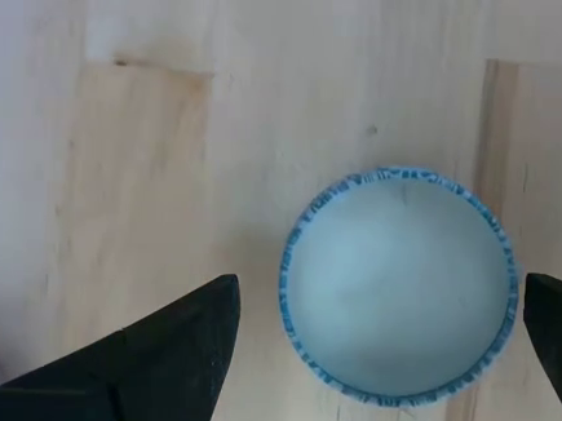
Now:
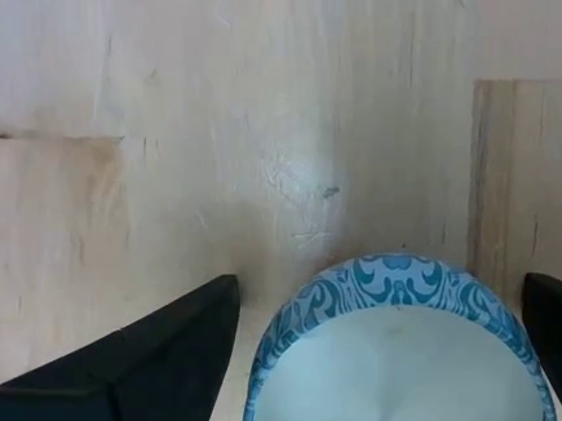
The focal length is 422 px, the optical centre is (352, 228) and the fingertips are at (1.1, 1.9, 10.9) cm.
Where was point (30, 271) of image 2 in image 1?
[118, 173]
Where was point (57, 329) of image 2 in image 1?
[125, 240]
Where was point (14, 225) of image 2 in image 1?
[114, 133]
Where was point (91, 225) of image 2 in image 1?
[175, 141]
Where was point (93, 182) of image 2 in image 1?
[184, 107]
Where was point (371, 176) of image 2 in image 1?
[403, 124]
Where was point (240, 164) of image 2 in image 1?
[304, 105]
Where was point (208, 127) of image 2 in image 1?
[283, 75]
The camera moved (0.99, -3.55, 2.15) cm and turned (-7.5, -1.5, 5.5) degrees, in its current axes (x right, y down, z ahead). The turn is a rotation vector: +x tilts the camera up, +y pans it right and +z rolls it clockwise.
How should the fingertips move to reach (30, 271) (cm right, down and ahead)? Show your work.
Same point in image 1: (118, 173)
Lens distortion: small
With the camera's turn undone = (118, 173) rotated by (7.5, 1.5, -5.5) degrees = (120, 139)
Shift in y = 139 − 271 = -132 px
Pixels from centre = 139 − 228 = -89 px
Depth = (focal length × move down − pixels from centre × move ahead) ÷ shift = (422 × (-3.55) − (-89) × 2.15) ÷ (-132) = (-1498.1 − (-191.35)) ÷ (-132) = -1306.75 ÷ (-132) = 9.9 cm
Right of the camera = (x − centre x) × depth ÷ focal length = (30 − 352) × 9.9 ÷ 422 = -7.6 cm
Down from the camera = (y − centre y) × depth ÷ focal length = (271 − 228) × 9.9 ÷ 422 = 1.0 cm
Offset = (right, down, depth) − fingertips = (-7.6, 1.0, 9.9) − (1.1, 1.9, 10.9) = (-8.7, -0.9, -1.0) cm
Is that point where the fingertips would close? no
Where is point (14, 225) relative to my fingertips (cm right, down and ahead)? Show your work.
Same point in image 1: (114, 133)
Lens distortion: small
With the camera's turn undone = (114, 133) rotated by (7.5, 1.5, -5.5) degrees = (110, 99)
Shift in y = 99 − 225 = -126 px
Pixels from centre = 99 − 228 = -129 px
Depth = (focal length × move down − pixels from centre × move ahead) ÷ shift = (422 × (-3.55) − (-129) × 2.15) ÷ (-126) = (-1498.1 − (-277.35)) ÷ (-126) = -1220.75 ÷ (-126) = 9.7 cm
Right of the camera ≈ -7.9 cm
Down from the camera ≈ -0.1 cm
Offset = (right, down, depth) − fingertips = (-7.9, -0.1, 9.7) − (1.1, 1.9, 10.9) = (-9.0, -2.0, -1.2) cm
Is that point where the fingertips would close? no
